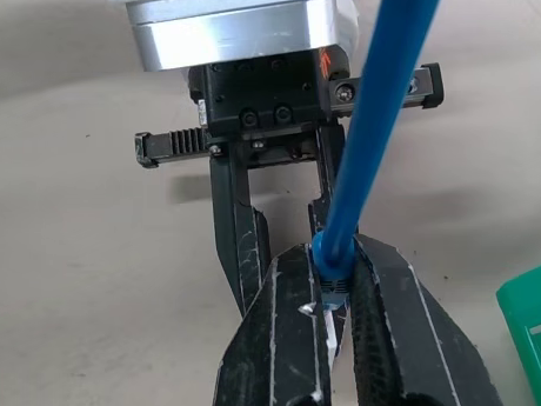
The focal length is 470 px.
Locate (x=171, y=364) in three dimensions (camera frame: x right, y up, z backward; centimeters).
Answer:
(-3.3, -5.4, -15.4)

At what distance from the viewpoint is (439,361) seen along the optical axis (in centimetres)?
6.1

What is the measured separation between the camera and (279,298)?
0.072 meters

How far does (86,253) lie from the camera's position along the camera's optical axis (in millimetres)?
178

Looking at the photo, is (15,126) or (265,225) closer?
(265,225)

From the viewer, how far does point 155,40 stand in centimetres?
9.2

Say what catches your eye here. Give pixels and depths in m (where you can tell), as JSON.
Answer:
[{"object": "blue cable", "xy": [387, 97]}, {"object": "table", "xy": [59, 310], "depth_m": 0.167}]

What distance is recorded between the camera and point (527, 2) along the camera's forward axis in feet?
0.829

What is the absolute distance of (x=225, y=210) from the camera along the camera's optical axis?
151 millimetres

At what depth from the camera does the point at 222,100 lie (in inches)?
5.75

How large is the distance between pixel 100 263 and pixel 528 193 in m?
0.170

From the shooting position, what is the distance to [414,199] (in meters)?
0.183

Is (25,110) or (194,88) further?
(25,110)

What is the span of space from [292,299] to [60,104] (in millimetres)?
195

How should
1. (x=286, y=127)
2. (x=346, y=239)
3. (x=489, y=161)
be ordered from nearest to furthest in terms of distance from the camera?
(x=346, y=239) < (x=286, y=127) < (x=489, y=161)

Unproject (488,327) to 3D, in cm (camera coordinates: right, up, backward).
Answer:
(7.4, -4.2, -15.4)
